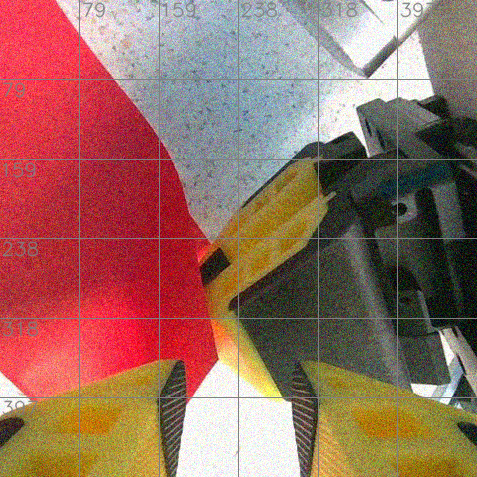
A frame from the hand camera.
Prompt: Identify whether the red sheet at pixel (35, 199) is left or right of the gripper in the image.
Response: left

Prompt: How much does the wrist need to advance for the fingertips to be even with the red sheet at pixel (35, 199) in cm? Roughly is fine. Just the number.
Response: 6

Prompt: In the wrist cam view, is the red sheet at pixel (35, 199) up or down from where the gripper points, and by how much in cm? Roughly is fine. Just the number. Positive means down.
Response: -2

